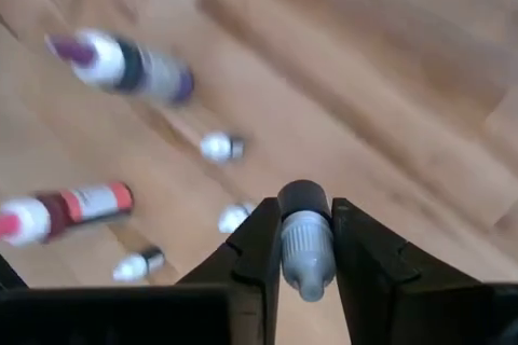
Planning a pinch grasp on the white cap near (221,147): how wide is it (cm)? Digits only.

2.1

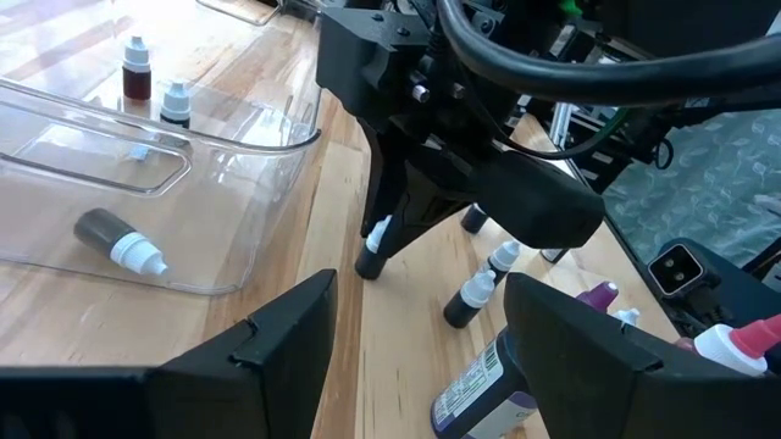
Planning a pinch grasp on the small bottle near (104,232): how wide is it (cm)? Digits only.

1.9

